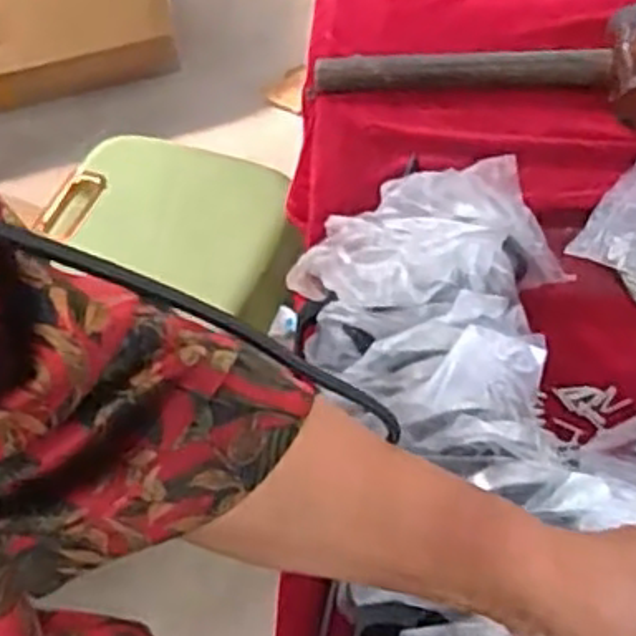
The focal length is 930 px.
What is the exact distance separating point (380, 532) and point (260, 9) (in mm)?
1791

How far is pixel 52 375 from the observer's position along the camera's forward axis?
0.295 metres

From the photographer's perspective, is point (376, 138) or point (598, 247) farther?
point (376, 138)

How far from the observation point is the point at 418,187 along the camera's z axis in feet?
2.012

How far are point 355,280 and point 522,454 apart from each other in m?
0.129

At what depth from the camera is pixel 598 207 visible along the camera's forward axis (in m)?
0.686

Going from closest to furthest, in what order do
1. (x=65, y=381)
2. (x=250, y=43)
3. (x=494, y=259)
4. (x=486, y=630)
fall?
(x=65, y=381) → (x=486, y=630) → (x=494, y=259) → (x=250, y=43)

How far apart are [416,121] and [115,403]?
48.4 cm

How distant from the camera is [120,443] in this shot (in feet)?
1.179

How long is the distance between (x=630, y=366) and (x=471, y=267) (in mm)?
136

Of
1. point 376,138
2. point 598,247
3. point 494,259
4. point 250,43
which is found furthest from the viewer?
point 250,43

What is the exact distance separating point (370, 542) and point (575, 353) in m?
0.291

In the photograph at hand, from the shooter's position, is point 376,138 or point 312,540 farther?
point 376,138

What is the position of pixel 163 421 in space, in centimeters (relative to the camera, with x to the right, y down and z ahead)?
(-5.9, 3.9, 35.7)

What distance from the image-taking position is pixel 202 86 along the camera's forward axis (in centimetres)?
198.6

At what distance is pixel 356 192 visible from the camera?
2.444 ft

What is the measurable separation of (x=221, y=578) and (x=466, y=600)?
912 millimetres

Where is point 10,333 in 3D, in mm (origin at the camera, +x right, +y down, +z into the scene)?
(-100, 5, 304)

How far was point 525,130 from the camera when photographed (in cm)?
74.9

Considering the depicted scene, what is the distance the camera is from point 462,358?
0.504 meters

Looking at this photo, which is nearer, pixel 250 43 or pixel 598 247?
pixel 598 247

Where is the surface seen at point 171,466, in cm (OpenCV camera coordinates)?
(-5.6, 5.6, 36.1)

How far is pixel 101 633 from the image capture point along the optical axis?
0.434 meters
